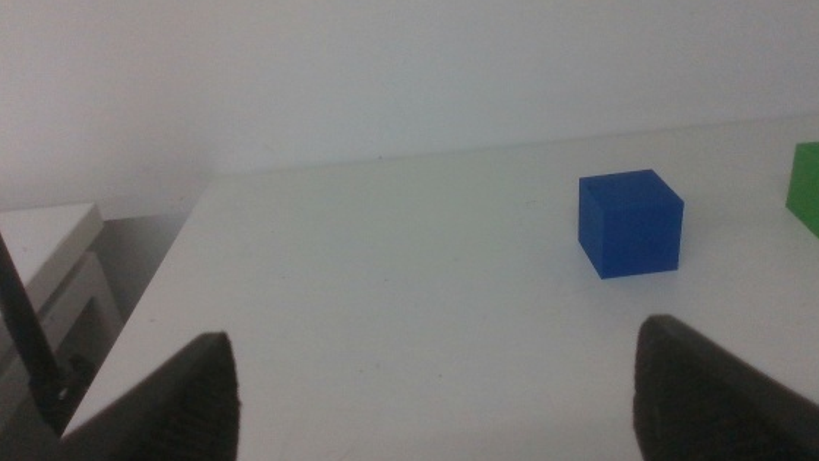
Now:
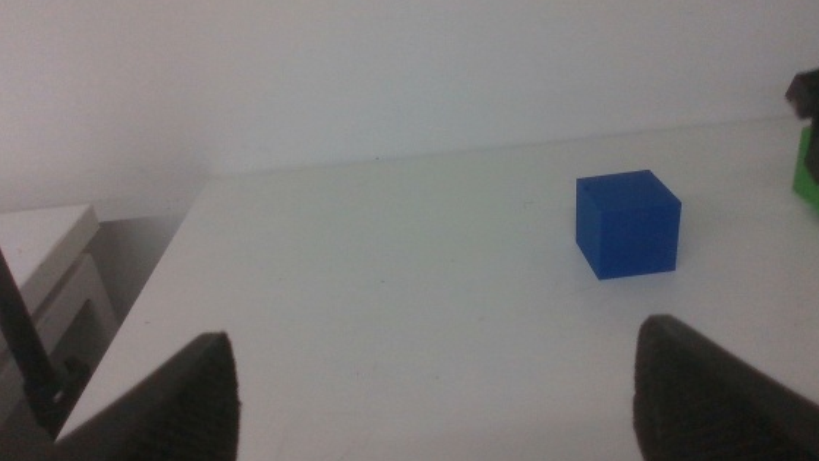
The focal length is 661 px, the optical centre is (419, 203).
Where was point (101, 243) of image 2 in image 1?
[105, 241]
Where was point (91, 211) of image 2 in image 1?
[95, 209]
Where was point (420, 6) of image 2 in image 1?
[423, 6]
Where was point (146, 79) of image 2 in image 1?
[151, 78]
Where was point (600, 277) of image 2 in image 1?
[602, 276]
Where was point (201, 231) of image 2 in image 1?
[204, 230]
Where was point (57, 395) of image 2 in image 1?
[62, 393]
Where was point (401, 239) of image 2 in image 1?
[404, 238]
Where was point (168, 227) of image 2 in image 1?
[172, 226]
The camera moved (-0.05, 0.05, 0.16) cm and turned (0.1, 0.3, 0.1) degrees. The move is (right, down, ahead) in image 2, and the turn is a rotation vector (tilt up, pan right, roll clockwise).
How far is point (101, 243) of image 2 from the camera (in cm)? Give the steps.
Same point in image 1: (105, 241)
Lens distortion: small
Corrected for the turn = (105, 241) rotated by (-0.1, -0.3, -0.1) degrees = (101, 243)
Disparity in x = 101 - 101 = 0 px, too small to triangulate
Depth ≈ 68.4 cm
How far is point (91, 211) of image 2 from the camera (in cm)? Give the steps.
Same point in image 1: (95, 209)
Lens distortion: small
Corrected for the turn = (95, 209) rotated by (-0.1, -0.3, -0.1) degrees = (91, 211)
Disparity in x = 91 - 91 = 0 px, too small to triangulate
Depth ≈ 62.5 cm
